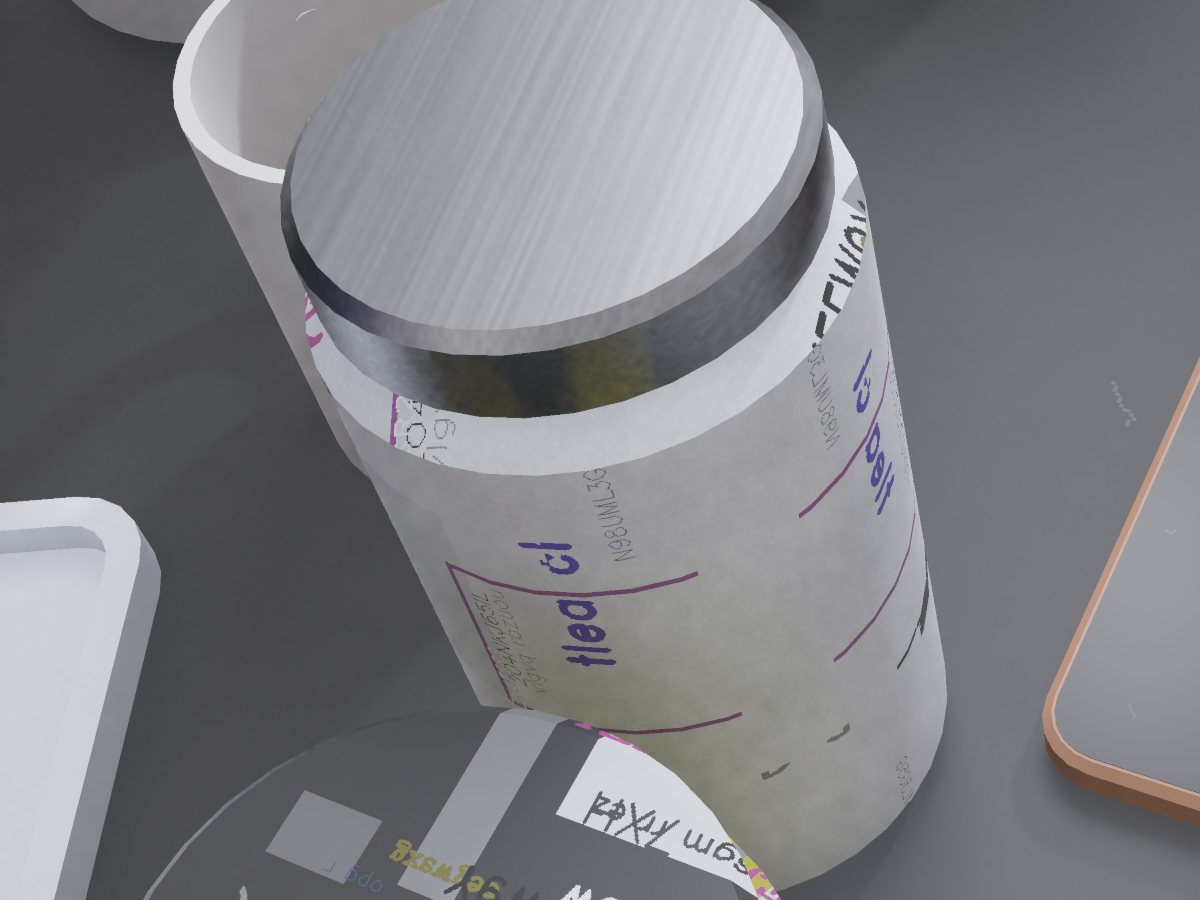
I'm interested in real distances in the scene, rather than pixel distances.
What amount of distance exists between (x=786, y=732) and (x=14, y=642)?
0.168m

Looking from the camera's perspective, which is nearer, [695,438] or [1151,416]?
[695,438]

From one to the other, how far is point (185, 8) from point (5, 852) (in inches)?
8.32

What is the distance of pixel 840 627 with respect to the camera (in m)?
0.285

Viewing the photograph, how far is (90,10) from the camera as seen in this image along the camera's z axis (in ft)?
1.672

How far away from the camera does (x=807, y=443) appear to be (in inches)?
10.12

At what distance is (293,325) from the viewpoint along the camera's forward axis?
14.63 inches

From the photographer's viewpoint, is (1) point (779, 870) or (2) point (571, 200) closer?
(2) point (571, 200)

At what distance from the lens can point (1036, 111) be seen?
0.427 m

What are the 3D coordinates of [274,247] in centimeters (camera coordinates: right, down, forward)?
(-5.4, -3.4, 35.1)

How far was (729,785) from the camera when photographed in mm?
300

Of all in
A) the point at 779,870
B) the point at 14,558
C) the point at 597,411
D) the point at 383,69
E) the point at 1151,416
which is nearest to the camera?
the point at 597,411

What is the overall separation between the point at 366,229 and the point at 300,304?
11.6 cm

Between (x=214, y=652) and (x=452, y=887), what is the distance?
0.160 metres

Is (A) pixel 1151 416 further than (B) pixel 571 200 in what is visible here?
Yes

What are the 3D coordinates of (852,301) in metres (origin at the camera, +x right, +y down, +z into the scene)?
(0.030, -0.018, 0.254)

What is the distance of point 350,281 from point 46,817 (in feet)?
0.510

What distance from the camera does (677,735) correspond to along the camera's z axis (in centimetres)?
28.9

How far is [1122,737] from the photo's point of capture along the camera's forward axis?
0.326m

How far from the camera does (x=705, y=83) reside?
9.90 inches

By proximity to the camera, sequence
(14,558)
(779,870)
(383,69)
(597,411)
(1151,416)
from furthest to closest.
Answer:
(14,558) → (1151,416) → (779,870) → (383,69) → (597,411)

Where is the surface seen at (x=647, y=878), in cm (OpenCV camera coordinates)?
(0.5, 4.7, 23.1)

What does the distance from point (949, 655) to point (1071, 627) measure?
0.81 inches
